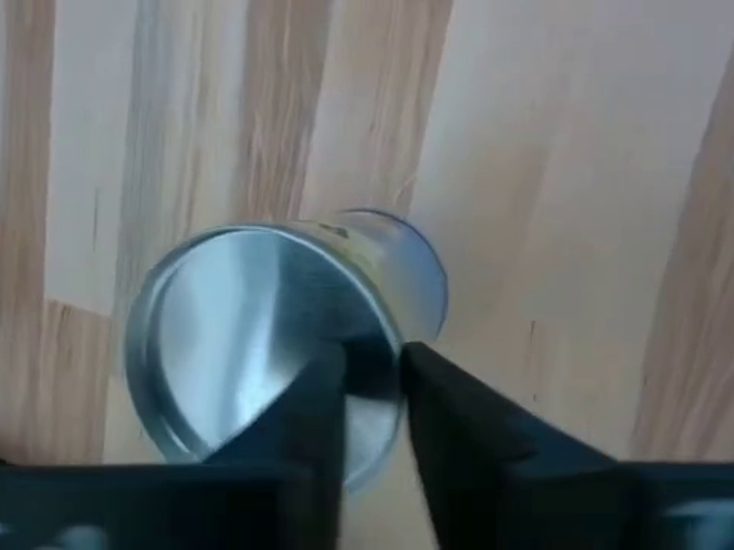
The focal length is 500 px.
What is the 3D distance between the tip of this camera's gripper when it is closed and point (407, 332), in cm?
1.1

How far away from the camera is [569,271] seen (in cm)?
18.1

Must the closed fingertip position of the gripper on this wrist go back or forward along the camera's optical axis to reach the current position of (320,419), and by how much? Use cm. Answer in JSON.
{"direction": "back", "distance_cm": 4.0}

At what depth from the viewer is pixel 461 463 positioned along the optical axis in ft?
0.24

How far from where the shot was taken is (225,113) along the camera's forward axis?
20.0cm

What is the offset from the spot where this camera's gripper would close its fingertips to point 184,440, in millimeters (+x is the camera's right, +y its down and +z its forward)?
(-44, 19, 3)

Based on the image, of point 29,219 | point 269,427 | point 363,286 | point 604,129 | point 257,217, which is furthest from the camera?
point 29,219

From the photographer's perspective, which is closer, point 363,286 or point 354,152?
point 363,286

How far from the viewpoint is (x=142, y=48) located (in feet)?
0.67

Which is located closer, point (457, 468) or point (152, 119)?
point (457, 468)

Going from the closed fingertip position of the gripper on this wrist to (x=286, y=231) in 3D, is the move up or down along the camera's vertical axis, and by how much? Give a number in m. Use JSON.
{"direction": "up", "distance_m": 0.029}

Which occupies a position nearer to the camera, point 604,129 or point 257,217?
point 604,129

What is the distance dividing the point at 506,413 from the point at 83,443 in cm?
24.4

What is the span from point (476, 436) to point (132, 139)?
0.20 metres

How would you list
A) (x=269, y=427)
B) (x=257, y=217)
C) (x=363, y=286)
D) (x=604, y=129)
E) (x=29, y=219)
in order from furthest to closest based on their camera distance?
(x=29, y=219)
(x=257, y=217)
(x=604, y=129)
(x=363, y=286)
(x=269, y=427)

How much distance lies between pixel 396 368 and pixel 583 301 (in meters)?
0.11

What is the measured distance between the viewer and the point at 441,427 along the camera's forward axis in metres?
0.08

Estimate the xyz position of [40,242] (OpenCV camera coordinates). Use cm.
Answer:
(-16.0, -1.6, 23.0)

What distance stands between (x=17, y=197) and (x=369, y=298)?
0.22 meters

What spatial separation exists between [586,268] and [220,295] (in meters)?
0.13

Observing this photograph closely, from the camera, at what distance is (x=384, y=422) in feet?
0.33

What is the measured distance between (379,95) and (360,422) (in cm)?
12.9

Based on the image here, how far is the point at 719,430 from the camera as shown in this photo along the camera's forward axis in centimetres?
17.7

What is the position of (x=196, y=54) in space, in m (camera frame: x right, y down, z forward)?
(-0.070, -0.091, 0.199)

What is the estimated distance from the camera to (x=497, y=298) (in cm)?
18.7

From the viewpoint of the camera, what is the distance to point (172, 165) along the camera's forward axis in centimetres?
20.9

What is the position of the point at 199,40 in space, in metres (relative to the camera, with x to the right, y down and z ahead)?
(-0.069, -0.096, 0.198)
